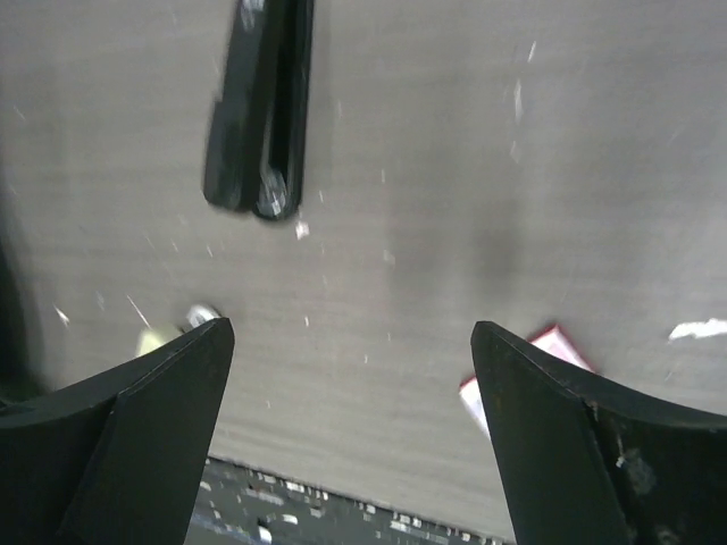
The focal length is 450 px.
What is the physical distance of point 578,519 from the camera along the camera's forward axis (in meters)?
0.080

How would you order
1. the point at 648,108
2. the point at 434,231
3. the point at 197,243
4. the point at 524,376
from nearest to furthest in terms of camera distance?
the point at 524,376
the point at 648,108
the point at 434,231
the point at 197,243

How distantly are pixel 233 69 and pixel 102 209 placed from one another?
205 millimetres

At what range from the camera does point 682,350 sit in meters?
0.226

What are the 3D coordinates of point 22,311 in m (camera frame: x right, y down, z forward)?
(-0.340, 0.034, 0.447)

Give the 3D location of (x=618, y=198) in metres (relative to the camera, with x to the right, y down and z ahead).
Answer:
(0.134, -0.041, 0.227)

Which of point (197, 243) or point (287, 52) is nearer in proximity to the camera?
point (287, 52)

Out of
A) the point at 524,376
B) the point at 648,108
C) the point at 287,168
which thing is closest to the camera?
the point at 524,376

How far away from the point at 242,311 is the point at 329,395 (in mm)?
91

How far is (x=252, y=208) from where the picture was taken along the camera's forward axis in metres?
0.266

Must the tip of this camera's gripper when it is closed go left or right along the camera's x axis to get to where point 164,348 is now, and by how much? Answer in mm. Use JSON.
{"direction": "left", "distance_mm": 48}

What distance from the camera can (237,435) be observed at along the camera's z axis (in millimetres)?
356

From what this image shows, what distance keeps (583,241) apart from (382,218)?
11.5 centimetres

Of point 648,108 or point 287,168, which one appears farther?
point 287,168

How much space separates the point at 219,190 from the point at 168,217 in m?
0.123

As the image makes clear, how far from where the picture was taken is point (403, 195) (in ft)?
0.891

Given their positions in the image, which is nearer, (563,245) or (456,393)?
(563,245)

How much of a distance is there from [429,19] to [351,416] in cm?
25.4

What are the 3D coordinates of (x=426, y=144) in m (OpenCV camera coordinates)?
(0.041, -0.078, 0.261)

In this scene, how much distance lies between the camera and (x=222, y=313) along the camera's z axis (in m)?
0.343

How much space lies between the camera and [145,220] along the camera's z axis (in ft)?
1.180

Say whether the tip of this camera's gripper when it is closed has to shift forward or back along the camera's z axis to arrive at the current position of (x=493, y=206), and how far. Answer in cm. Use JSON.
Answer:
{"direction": "forward", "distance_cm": 10.2}

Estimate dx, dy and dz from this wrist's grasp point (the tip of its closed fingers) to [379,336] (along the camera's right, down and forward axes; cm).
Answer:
(1.7, 2.1, 14.4)

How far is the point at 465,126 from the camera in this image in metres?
0.251

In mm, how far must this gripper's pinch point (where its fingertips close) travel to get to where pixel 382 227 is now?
141

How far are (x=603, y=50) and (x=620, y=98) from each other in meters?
0.025

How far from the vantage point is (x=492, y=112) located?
0.801 feet
